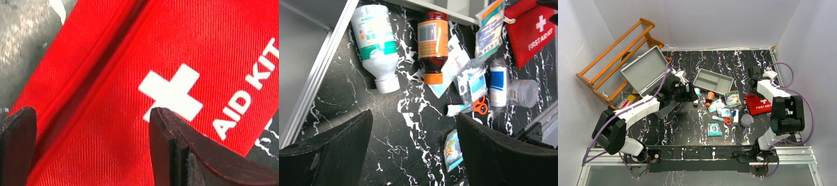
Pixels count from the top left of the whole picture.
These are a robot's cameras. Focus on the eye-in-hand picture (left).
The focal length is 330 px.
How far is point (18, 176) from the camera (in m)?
0.12
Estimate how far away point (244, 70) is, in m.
0.18
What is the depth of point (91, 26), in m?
0.17
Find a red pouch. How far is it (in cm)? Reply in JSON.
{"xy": [201, 32], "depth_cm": 16.8}
